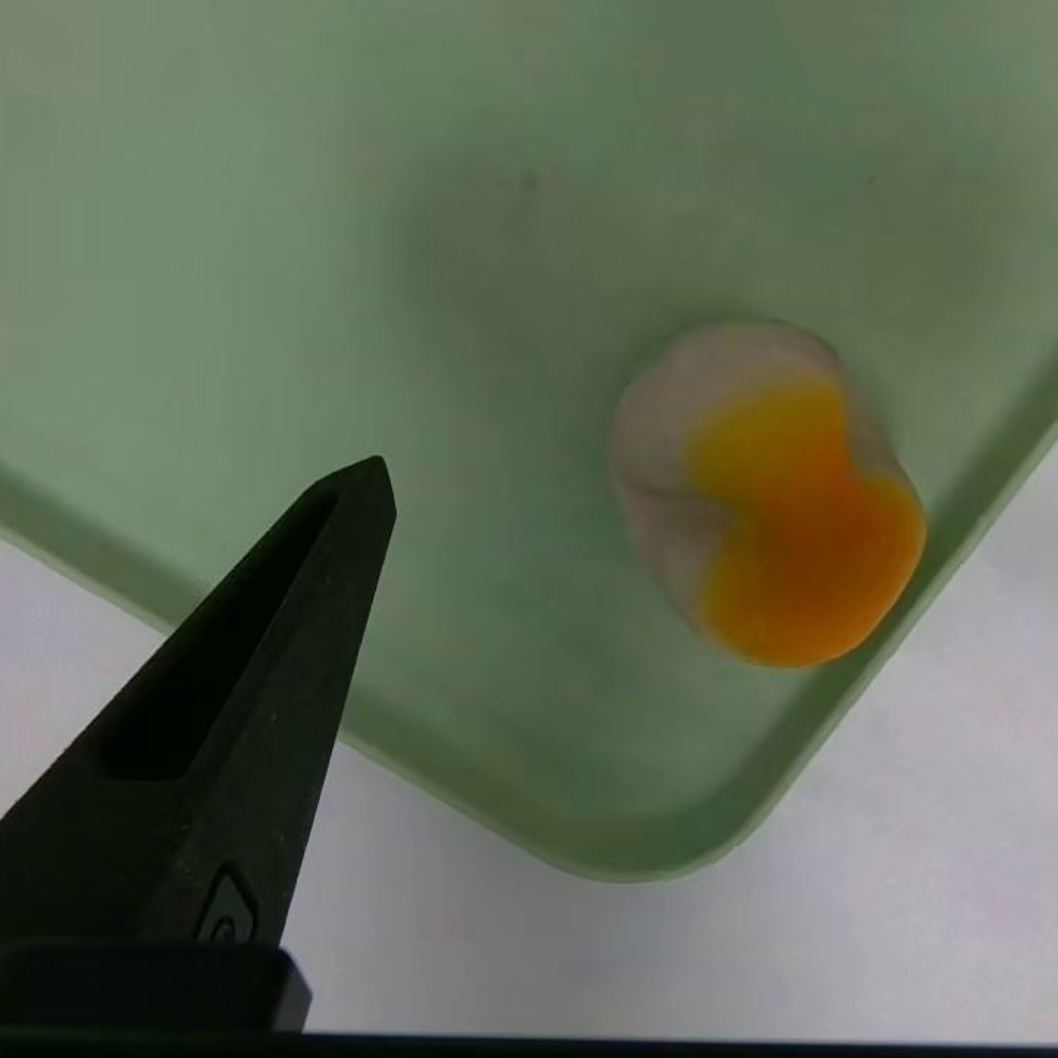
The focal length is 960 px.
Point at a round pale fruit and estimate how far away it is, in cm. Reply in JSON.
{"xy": [758, 479], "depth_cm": 14.7}
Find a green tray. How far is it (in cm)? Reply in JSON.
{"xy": [171, 252], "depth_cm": 18.7}
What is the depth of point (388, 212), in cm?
18.4
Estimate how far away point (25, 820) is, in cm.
6.8
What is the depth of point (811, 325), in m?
0.187
